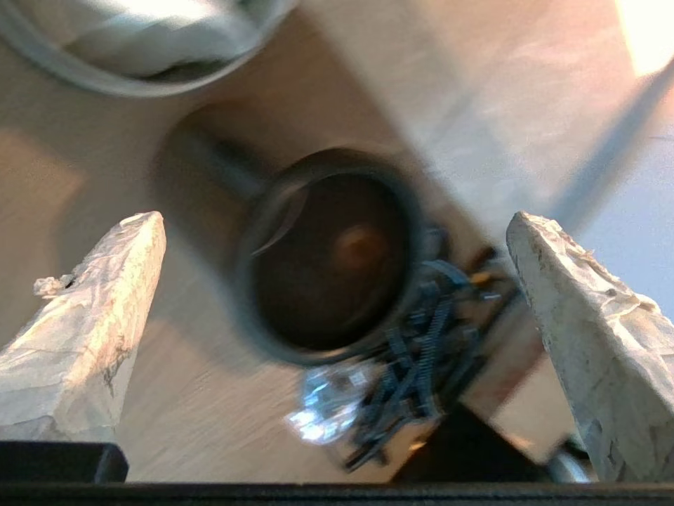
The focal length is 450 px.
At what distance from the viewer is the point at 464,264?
0.975 meters

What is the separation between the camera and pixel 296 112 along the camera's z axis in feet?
2.160

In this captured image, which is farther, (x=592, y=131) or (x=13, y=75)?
(x=592, y=131)

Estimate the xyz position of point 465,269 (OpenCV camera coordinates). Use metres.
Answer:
(0.268, 0.036, 0.981)

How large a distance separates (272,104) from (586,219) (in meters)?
0.736

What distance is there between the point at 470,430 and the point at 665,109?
0.823m

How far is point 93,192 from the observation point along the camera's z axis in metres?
0.554

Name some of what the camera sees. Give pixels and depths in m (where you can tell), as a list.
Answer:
- trash bag (147, 32)
- dark bin (328, 259): 0.438 m

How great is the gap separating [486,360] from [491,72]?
67.7 cm

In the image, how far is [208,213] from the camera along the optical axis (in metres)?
0.415

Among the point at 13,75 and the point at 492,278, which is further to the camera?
the point at 492,278

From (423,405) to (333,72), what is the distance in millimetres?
694

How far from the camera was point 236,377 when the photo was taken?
78.0 cm

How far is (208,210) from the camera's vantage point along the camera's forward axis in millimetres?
417

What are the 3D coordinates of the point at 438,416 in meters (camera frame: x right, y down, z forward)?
(0.243, 0.396, 1.115)

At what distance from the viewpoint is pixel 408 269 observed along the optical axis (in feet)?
1.468

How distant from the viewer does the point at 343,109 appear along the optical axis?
0.697 meters
